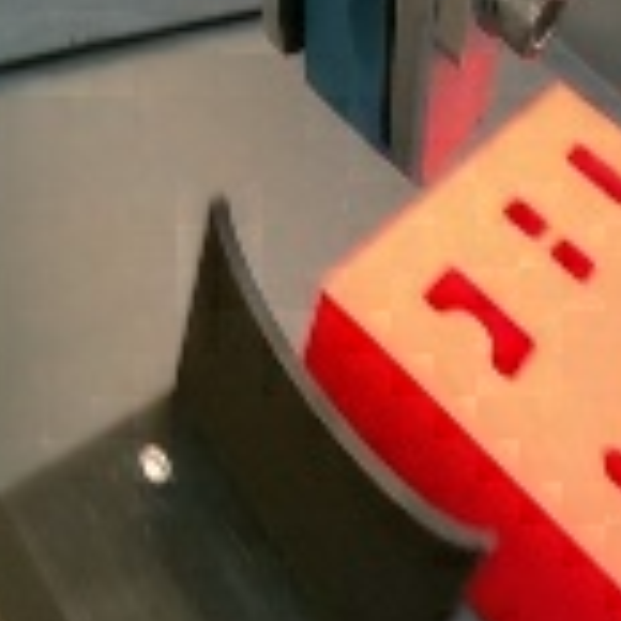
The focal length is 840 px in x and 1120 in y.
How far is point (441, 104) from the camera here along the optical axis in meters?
0.138

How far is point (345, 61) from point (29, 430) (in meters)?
0.195

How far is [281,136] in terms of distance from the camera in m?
0.439

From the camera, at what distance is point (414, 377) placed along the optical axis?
0.291 metres

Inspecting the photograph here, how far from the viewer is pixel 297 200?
0.413m

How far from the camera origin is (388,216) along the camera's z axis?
1.403ft

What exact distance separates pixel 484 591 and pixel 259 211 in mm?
171

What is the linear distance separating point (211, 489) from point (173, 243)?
0.342 ft

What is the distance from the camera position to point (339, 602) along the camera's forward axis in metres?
0.275

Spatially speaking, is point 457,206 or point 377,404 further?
point 457,206

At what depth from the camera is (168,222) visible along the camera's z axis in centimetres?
37.5

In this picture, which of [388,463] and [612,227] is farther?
[612,227]

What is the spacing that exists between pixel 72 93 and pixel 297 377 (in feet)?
0.671

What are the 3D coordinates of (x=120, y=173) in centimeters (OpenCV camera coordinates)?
(-8.7, -4.7, 38.4)

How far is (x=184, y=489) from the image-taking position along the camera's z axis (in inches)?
11.45

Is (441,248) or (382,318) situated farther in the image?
(441,248)

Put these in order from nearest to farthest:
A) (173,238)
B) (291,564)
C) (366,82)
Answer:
(366,82) < (291,564) < (173,238)

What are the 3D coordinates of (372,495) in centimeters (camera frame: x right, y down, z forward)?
(1.8, 4.1, 25.1)

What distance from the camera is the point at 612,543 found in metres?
0.274

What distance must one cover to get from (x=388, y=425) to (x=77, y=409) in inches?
4.40

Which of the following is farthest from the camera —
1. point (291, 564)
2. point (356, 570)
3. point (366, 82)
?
point (291, 564)

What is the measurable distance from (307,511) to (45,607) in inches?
3.22

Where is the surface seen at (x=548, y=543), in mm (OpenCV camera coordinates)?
(78, 57, 277)
